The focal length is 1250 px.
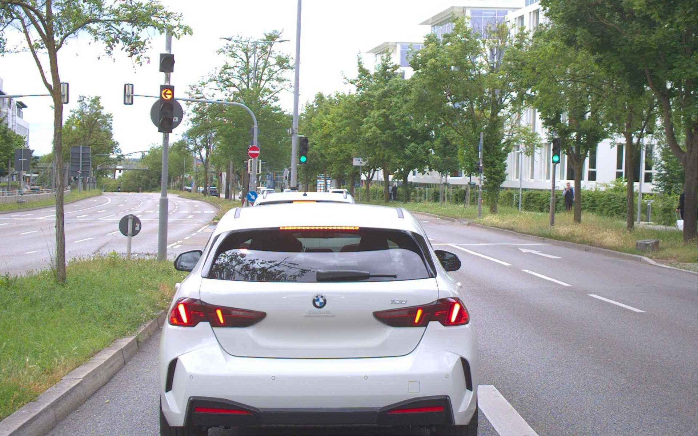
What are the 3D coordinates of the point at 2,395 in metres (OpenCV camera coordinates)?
(-2.25, 1.18, 8.14)

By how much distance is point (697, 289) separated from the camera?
2068 cm

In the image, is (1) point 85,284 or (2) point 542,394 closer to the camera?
(2) point 542,394

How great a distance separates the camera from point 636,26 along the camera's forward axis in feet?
108

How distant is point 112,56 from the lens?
50.0ft

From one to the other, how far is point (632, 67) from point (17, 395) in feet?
85.7

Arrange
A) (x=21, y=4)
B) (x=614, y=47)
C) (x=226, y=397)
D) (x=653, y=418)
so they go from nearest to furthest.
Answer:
(x=226, y=397) → (x=653, y=418) → (x=21, y=4) → (x=614, y=47)

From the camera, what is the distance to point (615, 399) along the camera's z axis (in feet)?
31.5

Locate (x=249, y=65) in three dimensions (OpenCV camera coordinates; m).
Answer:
(-6.21, -9.40, 79.60)

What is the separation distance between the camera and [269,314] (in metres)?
6.48

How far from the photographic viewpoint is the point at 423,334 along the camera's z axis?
650cm

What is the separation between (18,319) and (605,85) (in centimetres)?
2887

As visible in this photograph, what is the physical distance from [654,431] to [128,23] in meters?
9.70

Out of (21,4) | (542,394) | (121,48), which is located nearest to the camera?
(542,394)

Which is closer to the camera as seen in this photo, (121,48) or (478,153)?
(121,48)

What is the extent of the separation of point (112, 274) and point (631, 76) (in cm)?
2020

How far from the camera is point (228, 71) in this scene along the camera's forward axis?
78764 millimetres

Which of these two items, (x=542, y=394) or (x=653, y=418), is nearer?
(x=653, y=418)

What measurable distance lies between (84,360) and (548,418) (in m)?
3.72

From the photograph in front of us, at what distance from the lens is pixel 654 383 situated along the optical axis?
10425 millimetres

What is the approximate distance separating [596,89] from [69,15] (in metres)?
26.5

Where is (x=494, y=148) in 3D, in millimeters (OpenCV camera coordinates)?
(7705, -3362, 64880)

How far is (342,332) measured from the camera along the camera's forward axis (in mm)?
6600
